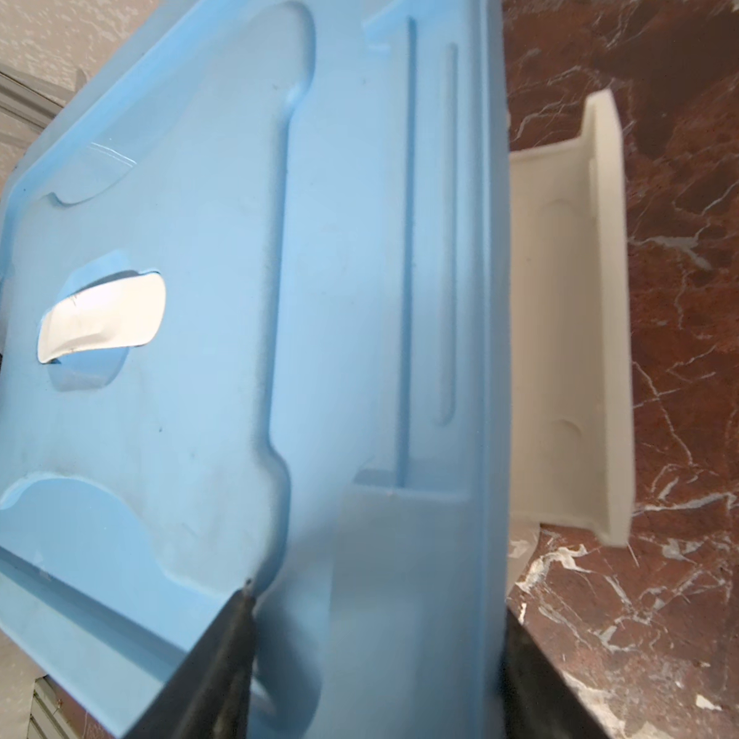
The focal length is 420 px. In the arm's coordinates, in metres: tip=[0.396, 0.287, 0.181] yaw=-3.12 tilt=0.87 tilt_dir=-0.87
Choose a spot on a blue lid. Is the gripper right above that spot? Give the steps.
Blue lid: pixel (274, 160)
Spot straight below the gripper: (355, 610)
Offset right in the image ~ -0.021 m
Offset up in the image ~ 0.108 m
Image right, in the arm's axes = (cos(yaw), sin(yaw)) = (cos(-3.12), sin(-3.12)) = (-1.000, -0.022)
Image up, in the arm's axes = (-sin(yaw), cos(yaw)) = (0.022, -1.000)
Move = offset right * image right + offset up * image up = -0.021 * (-1.000, -0.022) + 0.108 * (0.022, -1.000) = (0.023, -0.108) m
Target = tip + move = (0.396, 0.287) + (0.023, -0.108) = (0.419, 0.179) m
Distance to move = sqrt(0.023**2 + (-0.108)**2) = 0.110 m
Lined up (within 0.02 m)? 0.110 >= 0.02, so no
